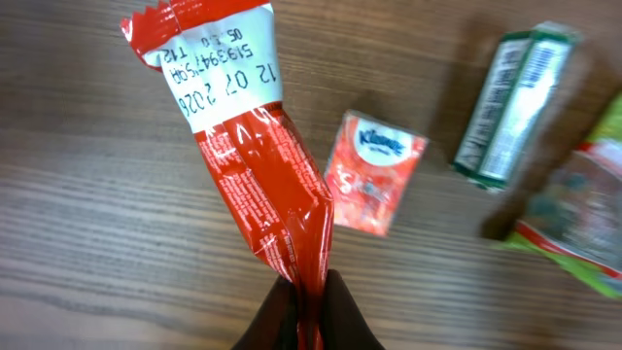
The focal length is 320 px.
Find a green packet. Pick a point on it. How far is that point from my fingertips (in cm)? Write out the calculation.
Where the fingertips would meet: at (309, 287), depth: about 9.5 cm
Green packet: at (535, 52), depth: about 17.6 cm
Ahead = object depth - fingertip depth = 17.6 - 9.5 = 8.1 cm
Right of the fingertips: about 12.7 cm
Down from the fingertips: about -10.4 cm
Distance = sqrt(ahead^2 + right^2 + down^2) = sqrt(8.1^2 + 12.7^2 + (-10.4)^2) = 18.3 cm
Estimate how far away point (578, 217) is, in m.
0.222
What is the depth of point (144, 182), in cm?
22.0
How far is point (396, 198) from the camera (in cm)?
20.3
